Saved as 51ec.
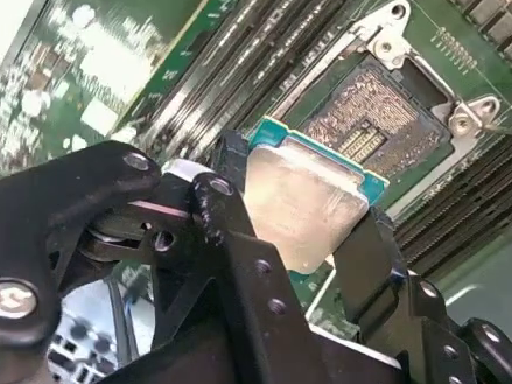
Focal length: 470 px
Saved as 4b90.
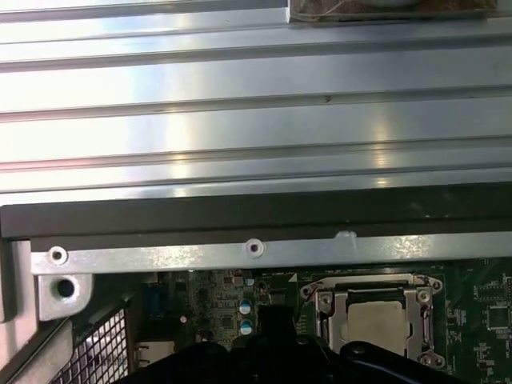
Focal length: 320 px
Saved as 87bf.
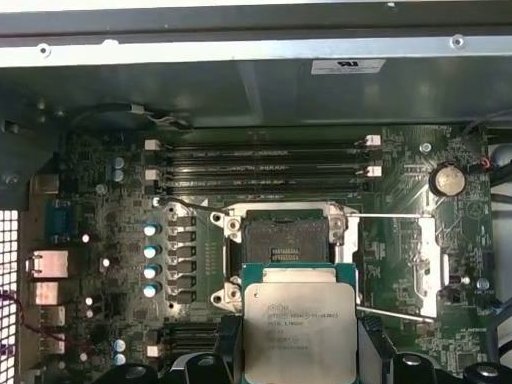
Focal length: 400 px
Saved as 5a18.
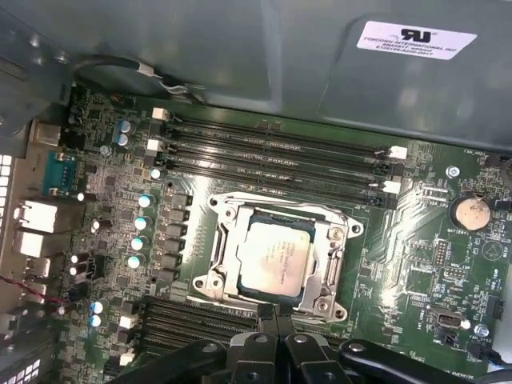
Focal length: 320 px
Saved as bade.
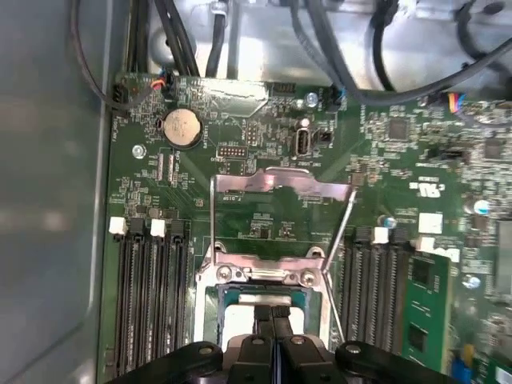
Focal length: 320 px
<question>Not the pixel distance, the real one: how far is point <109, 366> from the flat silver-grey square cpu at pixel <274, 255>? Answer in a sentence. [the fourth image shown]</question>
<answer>Point <109, 366> and the flat silver-grey square cpu at pixel <274, 255> are 13.5 centimetres apart.</answer>
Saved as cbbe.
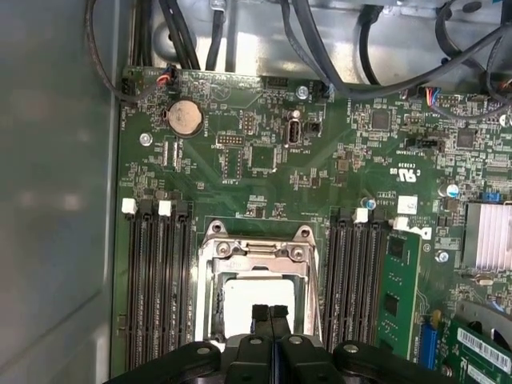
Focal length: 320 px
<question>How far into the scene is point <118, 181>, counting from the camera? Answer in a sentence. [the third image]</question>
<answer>Point <118, 181> sits 28.3 centimetres from the camera.</answer>
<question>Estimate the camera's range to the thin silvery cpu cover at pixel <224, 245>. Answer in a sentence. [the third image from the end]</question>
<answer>The thin silvery cpu cover at pixel <224, 245> sits 20.8 centimetres from the camera.</answer>
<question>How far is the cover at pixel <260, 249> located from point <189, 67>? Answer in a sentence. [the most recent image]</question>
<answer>The straight-line distance between the cover at pixel <260, 249> and point <189, 67> is 12.5 centimetres.</answer>
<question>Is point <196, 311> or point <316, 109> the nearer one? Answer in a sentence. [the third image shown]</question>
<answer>Comparing how far point <196, 311> and point <316, 109> are from the camera, the nearer is point <316, 109>.</answer>
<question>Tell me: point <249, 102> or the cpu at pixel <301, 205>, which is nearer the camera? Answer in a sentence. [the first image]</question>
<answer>Between point <249, 102> and the cpu at pixel <301, 205>, the one that comes first in depth is the cpu at pixel <301, 205>.</answer>
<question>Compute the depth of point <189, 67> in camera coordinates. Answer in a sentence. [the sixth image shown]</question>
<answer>The depth of point <189, 67> is 20.4 centimetres.</answer>
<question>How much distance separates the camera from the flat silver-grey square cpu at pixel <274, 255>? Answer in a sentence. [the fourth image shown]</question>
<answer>The flat silver-grey square cpu at pixel <274, 255> appears at a camera distance of 20.1 centimetres.</answer>
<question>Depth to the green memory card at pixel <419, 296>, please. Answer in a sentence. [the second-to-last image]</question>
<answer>Relative to the camera, the green memory card at pixel <419, 296> sits at a depth of 16.4 centimetres.</answer>
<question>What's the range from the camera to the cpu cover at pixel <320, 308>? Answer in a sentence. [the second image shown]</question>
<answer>The cpu cover at pixel <320, 308> appears at a camera distance of 22.5 centimetres.</answer>
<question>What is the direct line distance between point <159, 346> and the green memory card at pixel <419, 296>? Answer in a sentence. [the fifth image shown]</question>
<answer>As the crow flies, point <159, 346> to the green memory card at pixel <419, 296> is 14.2 centimetres.</answer>
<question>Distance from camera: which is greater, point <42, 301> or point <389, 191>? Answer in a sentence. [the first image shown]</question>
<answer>Looking at point <42, 301> and point <389, 191>, the one further back is point <389, 191>.</answer>
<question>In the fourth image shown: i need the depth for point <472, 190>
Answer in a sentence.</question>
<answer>By my estimate, point <472, 190> is 19.7 centimetres from the camera.</answer>
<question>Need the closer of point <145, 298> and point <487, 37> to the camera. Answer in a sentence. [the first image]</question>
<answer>Comparing how far point <145, 298> and point <487, 37> are from the camera, the nearer is point <487, 37>.</answer>
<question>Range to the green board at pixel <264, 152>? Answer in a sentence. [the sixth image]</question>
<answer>The estimated depth of the green board at pixel <264, 152> from the camera is 19.9 centimetres.</answer>
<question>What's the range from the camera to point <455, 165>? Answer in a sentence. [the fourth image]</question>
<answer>Point <455, 165> is at a depth of 19.8 centimetres.</answer>
